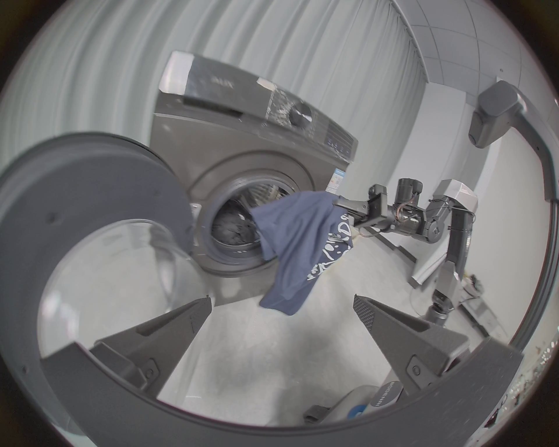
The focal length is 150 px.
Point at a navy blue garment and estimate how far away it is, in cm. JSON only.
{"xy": [301, 228], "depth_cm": 30.6}
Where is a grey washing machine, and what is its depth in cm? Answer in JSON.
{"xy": [241, 143], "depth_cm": 29.7}
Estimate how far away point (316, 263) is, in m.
0.304
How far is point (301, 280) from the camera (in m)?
0.308
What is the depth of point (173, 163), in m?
0.251
